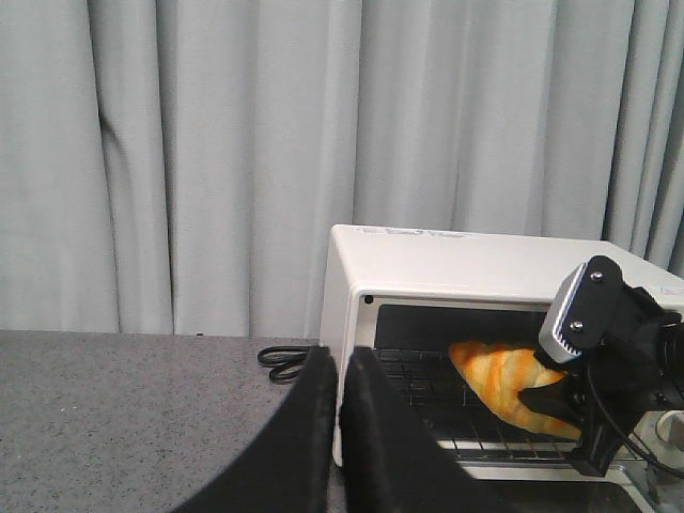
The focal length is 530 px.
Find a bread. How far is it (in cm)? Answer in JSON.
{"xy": [497, 369], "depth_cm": 49.5}
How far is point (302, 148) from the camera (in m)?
0.703
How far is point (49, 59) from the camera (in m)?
0.630
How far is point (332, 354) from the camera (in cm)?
10.5
